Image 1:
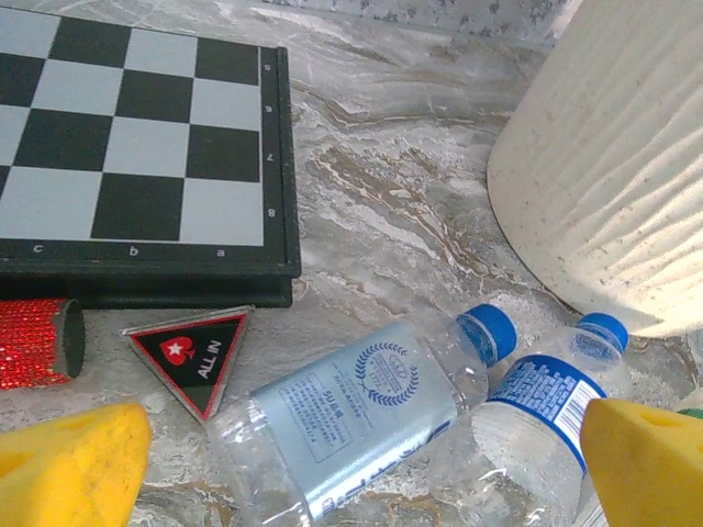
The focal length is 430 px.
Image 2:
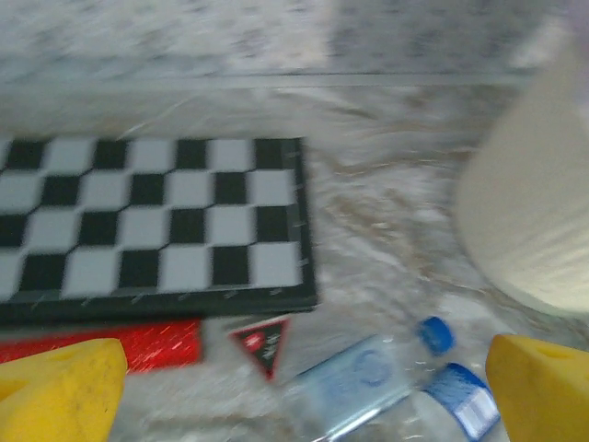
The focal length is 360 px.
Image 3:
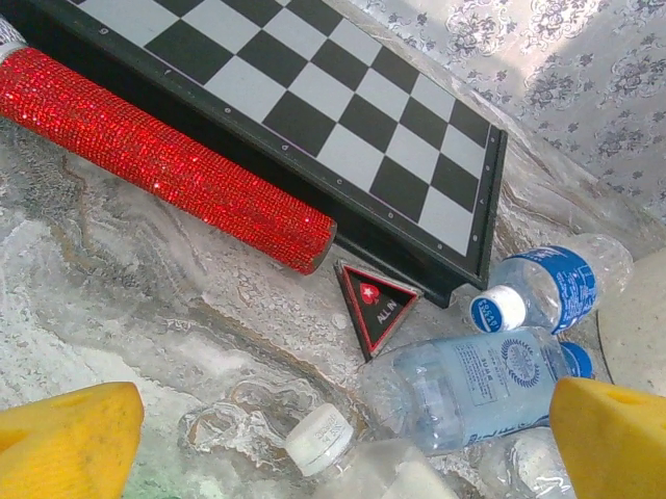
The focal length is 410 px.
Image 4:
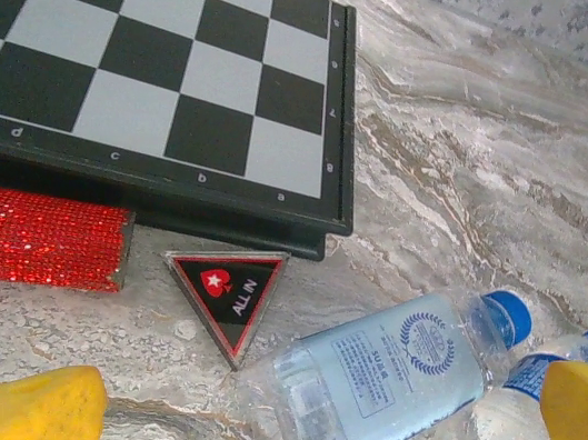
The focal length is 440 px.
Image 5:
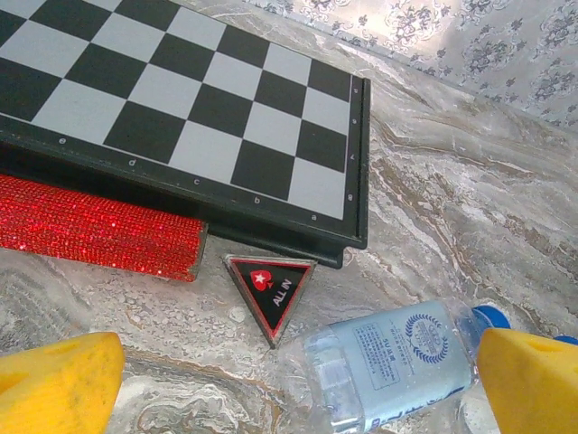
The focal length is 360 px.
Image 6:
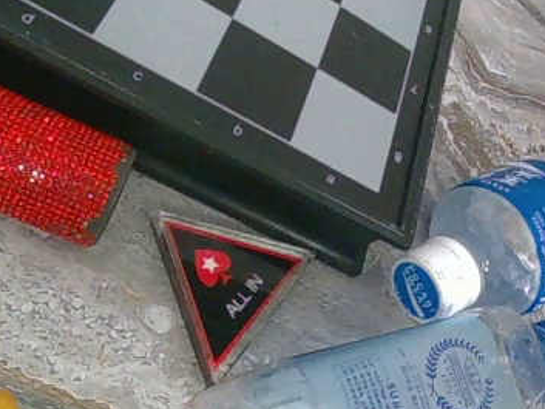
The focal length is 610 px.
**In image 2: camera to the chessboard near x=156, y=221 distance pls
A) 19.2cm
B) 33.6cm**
B

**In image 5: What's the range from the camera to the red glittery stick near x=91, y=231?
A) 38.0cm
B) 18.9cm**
B

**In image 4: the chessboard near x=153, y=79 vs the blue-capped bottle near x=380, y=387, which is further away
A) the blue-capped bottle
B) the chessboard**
B

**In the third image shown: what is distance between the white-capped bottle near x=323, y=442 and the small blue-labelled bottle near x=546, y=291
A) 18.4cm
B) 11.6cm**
A

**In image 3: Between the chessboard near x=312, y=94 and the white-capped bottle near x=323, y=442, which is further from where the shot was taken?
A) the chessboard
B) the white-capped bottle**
A

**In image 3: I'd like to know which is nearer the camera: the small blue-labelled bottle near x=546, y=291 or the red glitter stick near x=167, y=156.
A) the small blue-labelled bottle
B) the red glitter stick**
B

